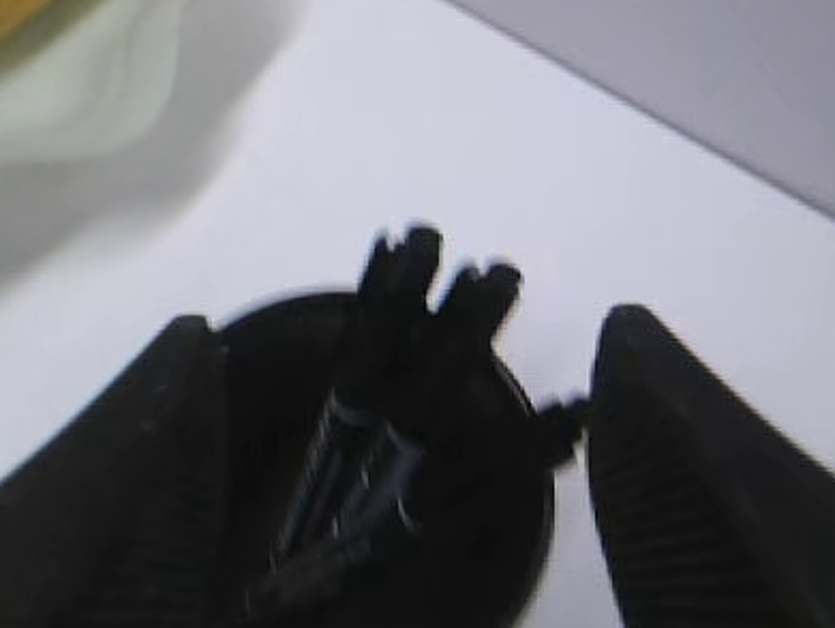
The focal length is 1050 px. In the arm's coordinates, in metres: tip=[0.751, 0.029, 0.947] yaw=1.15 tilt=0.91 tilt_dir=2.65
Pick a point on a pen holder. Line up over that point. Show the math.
Pen holder: at (444, 626)
Where the gripper would land: (358, 553)
Gap right in the image ≈ 0.020 m
Gap up in the image ≈ -0.014 m
Image right, in the arm's axes = (cos(yaw), sin(yaw)) = (cos(1.15), sin(1.15)) = (0.408, 0.913)
Image up, in the arm's axes = (-sin(yaw), cos(yaw)) = (-0.913, 0.408)
Move = gap right * image right + gap up * image up = 0.020 * (0.408, 0.913) + (-0.014) * (-0.913, 0.408) = (0.021, 0.013) m
Target = tip + move = (0.751, 0.029) + (0.021, 0.013) = (0.772, 0.042) m
Distance to move = sqrt(0.021^2 + 0.013^2) = 0.025 m
Lined up already (within 0.02 m)? 0.025 >= 0.02, so no
